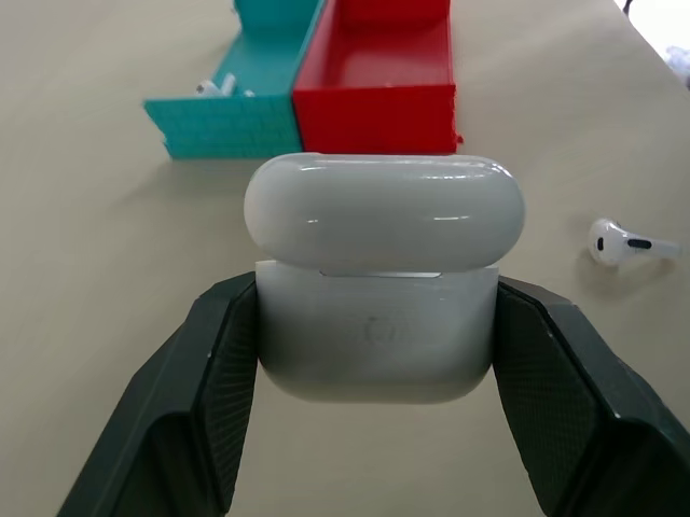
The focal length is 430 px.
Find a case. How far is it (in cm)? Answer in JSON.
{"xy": [382, 269], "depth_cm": 8.1}
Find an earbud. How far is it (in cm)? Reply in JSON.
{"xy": [631, 242], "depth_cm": 20.8}
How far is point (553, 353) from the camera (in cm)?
6.7
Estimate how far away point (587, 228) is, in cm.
22.9
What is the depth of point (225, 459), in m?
0.067
